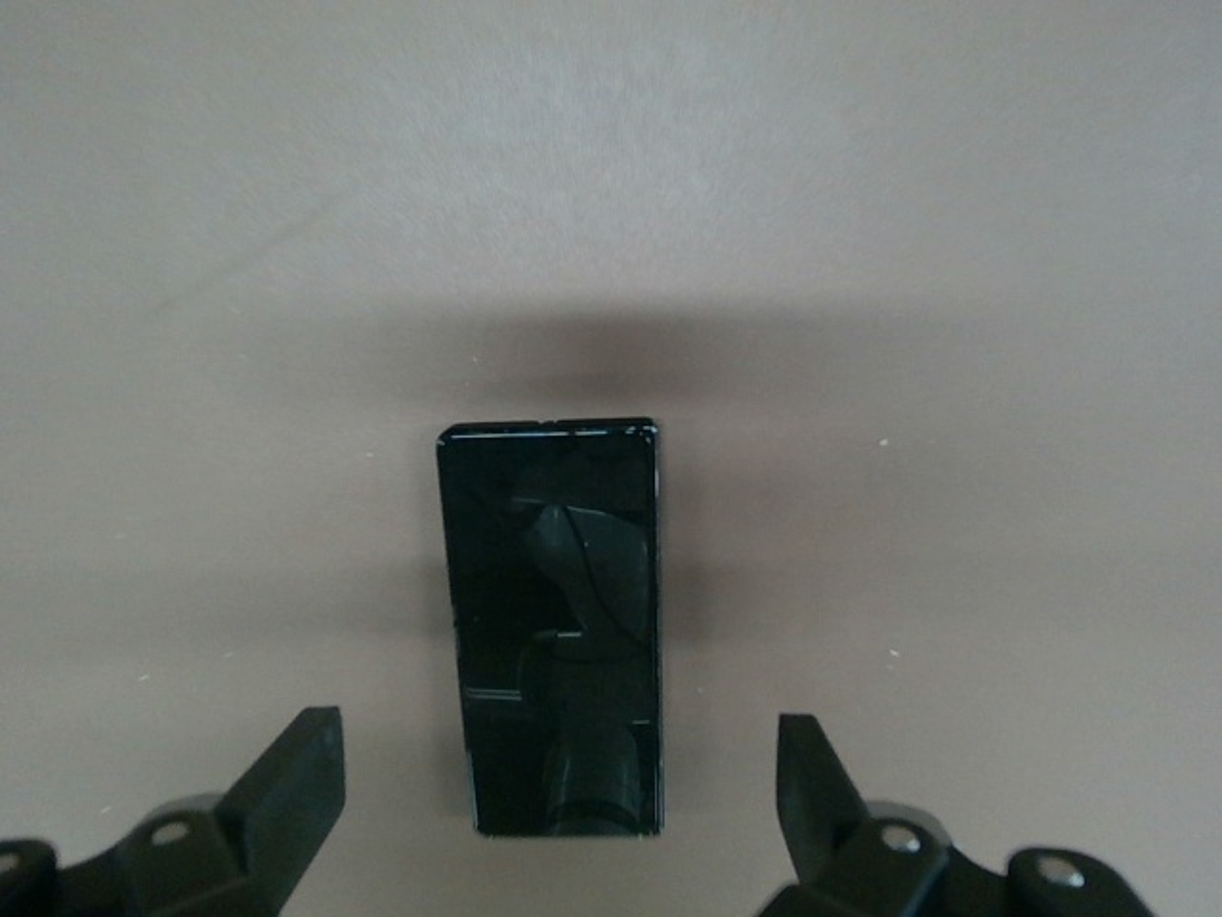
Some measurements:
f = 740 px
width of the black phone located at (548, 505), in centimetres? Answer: ~6.8 centimetres
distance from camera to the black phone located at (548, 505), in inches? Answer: ~9.4 inches
